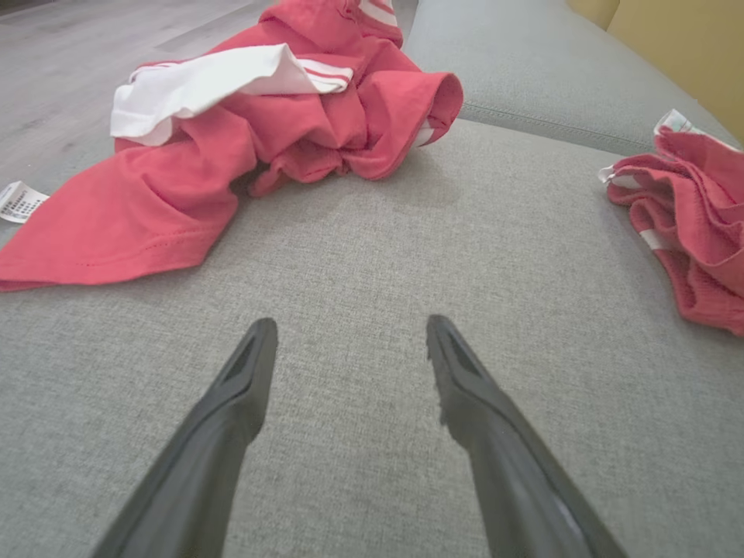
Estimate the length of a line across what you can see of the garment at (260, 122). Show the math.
True size ≈ 25.9 cm
Edge pixels: (11, 240), (404, 55)
Size in pixels = √((404 - 11)² + (240 - 55)²) = 434 px
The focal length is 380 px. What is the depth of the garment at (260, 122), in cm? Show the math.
Distance = focal length × true size / size in pixels = 380 × 25.9 / 434 = 22.7 cm
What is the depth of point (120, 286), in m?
0.18
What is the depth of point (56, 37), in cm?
141.1
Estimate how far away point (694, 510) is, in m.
0.14
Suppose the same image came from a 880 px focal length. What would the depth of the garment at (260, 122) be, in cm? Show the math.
Distance = focal length × true size / size in pixels = 880 × 25.9 / 434 = 52.5 cm
